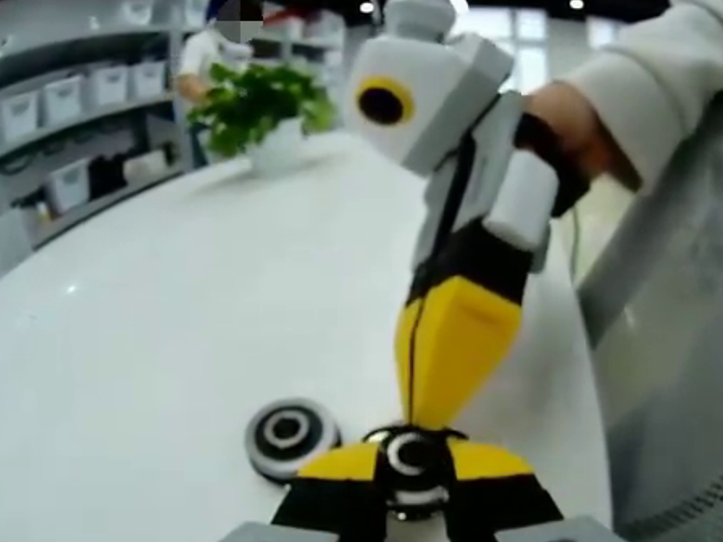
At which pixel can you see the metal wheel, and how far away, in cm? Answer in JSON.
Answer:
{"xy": [413, 463], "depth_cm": 11.2}

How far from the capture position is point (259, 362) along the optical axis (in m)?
0.207

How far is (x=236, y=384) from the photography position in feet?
0.625

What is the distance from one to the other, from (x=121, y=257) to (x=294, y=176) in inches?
16.35

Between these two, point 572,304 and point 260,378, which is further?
point 572,304

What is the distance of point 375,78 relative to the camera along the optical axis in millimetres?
139

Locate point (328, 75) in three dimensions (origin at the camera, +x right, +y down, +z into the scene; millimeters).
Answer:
(-489, -2509, 3893)

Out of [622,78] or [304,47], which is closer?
[622,78]

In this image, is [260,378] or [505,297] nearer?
[505,297]

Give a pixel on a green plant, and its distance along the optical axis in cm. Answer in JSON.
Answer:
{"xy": [263, 108], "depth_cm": 69.0}

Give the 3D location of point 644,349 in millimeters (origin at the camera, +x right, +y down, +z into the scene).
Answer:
(177, 48, 158)

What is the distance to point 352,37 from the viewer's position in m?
4.482

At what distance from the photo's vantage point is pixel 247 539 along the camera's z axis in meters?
0.053

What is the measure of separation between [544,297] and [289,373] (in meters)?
0.189

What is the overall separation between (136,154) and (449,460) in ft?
10.123

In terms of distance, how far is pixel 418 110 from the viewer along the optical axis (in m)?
0.143

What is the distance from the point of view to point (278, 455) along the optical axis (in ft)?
0.406

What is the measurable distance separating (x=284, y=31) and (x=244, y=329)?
3.682 meters

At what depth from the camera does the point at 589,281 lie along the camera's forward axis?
0.744 ft
